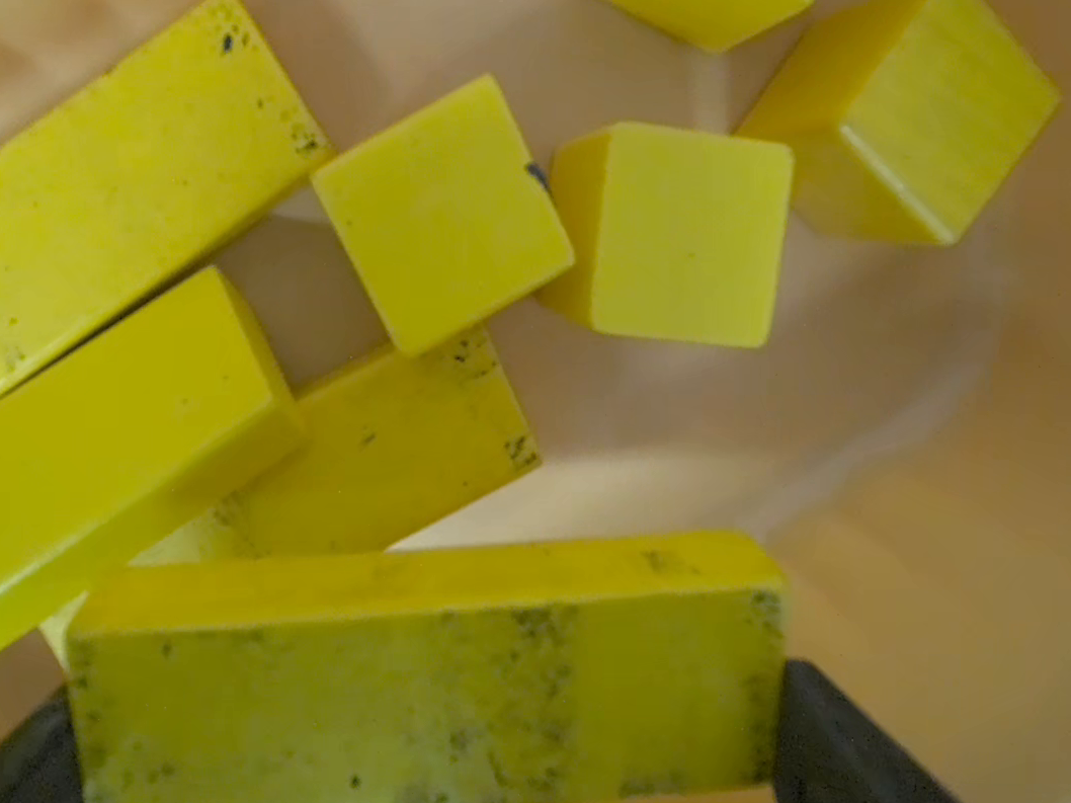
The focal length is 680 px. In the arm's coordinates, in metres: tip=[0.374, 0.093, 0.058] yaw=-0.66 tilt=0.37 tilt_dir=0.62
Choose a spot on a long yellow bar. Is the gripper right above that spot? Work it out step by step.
Long yellow bar: at (291, 695)
Where the gripper would land: (442, 705)
Gap right in the image ≈ -0.019 m
Gap up in the image ≈ 0.012 m
Image right, in the arm's axes = (cos(yaw), sin(yaw)) = (cos(-0.66), sin(-0.66)) = (0.790, -0.613)
Image up, in the arm's axes = (-sin(yaw), cos(yaw)) = (0.613, 0.790)
Move = gap right × image right + gap up × image up = -0.019 × (0.790, -0.613) + 0.012 × (0.613, 0.790) = (-0.008, 0.021) m
Target = tip + move = (0.374, 0.093) + (-0.008, 0.021) = (0.366, 0.114) m
Length of the move = √((-0.008)² + 0.021²) = 0.022 m
Lined up (within 0.02 m)? 0.022 ≥ 0.02, so no
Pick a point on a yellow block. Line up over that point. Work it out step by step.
Yellow block: at (108, 197)
Where the gripper would land: (442, 705)
Gap right in the image ≈ -0.052 m
Gap up in the image ≈ 0.066 m
Image right, in the arm's axes = (cos(yaw), sin(yaw)) = (cos(-0.66), sin(-0.66)) = (0.790, -0.613)
Image up, in the arm's axes = (-sin(yaw), cos(yaw)) = (0.613, 0.790)
Move = gap right × image right + gap up × image up = -0.052 × (0.790, -0.613) + 0.066 × (0.613, 0.790) = (-0.001, 0.084) m
Target = tip + move = (0.374, 0.093) + (-0.001, 0.084) = (0.373, 0.177) m
Length of the move = √((-0.001)² + 0.084²) = 0.084 m
Lined up before the move (within 0.02 m)? 0.084 ≥ 0.02, so no
